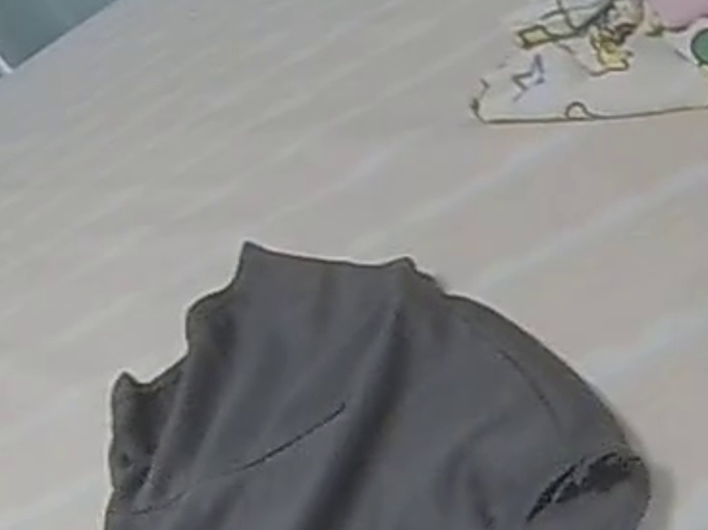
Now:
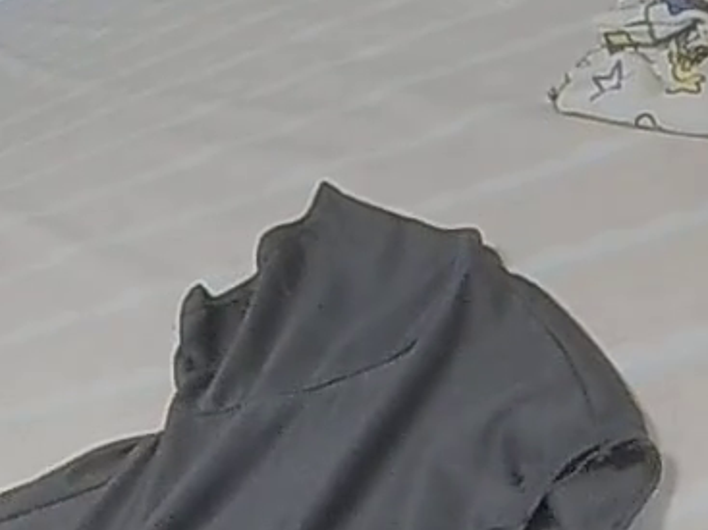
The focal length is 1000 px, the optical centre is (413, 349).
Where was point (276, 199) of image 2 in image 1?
[202, 272]
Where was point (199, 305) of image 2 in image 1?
[129, 395]
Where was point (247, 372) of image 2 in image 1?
[185, 459]
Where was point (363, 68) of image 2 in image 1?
[281, 124]
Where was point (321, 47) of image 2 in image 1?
[237, 112]
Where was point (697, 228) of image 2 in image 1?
[650, 210]
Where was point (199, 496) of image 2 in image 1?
out of view
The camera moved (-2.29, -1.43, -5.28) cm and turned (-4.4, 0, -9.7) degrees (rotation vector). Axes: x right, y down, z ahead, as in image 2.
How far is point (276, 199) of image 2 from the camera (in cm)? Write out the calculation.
Same point in image 1: (202, 272)
Lens distortion: small
With the camera's turn undone = (202, 272) rotated by (4.4, 0, 9.7) degrees = (223, 160)
Parallax in x = 223 - 276 = -53 px
Pixels from centre = 223 - 413 = -190 px
Depth = (focal length * move right - pixels from centre * move ahead) / parallax = (1000 * (-2.29) - (-190) * (-5.28)) / (-53) = (-2290 - 1003.2) / (-53) = -3293.2 / (-53) = 62.1 cm
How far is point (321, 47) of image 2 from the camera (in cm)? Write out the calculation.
Same point in image 1: (237, 112)
Lens distortion: too large to triangulate
Estimated depth: about 77.2 cm
